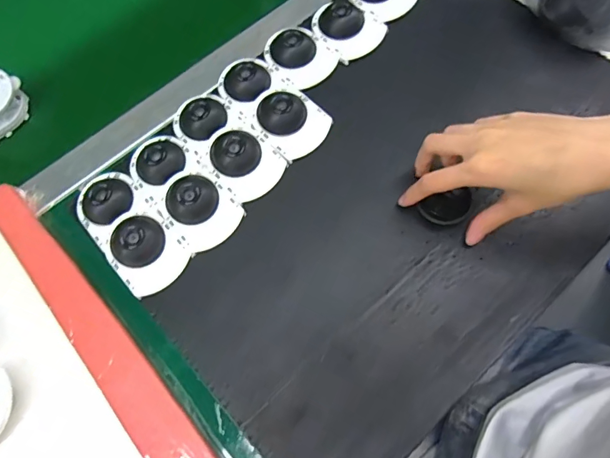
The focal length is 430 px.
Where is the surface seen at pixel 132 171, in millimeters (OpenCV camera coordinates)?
(-166, -55, 412)

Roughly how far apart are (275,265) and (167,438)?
161mm

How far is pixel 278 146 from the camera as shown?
41.4 centimetres

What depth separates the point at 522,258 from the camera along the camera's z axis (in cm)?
37.6

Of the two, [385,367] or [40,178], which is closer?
[385,367]

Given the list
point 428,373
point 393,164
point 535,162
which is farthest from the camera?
point 393,164

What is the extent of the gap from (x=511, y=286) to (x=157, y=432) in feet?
1.030

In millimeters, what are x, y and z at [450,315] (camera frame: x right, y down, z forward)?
(121, 72, 362)

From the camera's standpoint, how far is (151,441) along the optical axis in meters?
0.330

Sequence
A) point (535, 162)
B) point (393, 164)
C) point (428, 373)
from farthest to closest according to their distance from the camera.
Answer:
point (393, 164)
point (428, 373)
point (535, 162)

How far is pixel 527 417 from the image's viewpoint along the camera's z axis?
40.6cm

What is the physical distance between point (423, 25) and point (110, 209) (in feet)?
1.195

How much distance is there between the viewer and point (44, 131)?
65.8 centimetres

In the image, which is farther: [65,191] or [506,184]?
[65,191]

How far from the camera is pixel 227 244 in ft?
1.269

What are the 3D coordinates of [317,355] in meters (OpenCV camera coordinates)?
(0.010, 0.106, 0.361)

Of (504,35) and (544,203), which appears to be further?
(504,35)

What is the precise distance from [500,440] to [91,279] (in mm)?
406

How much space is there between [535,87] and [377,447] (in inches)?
14.36

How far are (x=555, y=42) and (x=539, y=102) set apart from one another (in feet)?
0.231

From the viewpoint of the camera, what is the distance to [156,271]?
37.7 centimetres

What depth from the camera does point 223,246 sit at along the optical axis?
1.265 feet

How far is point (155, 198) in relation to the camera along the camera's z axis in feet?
1.317
